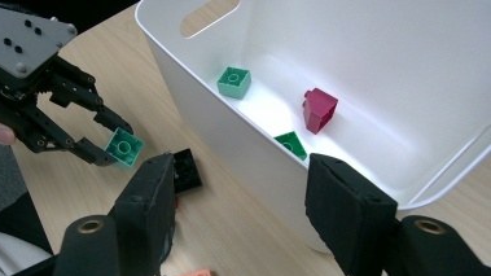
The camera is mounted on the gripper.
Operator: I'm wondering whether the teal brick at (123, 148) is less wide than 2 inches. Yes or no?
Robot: Yes
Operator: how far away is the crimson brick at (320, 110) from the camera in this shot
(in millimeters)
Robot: Somewhere near 297 millimeters.
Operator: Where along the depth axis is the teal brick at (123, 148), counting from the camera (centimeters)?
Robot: It's 29.6 centimeters away.
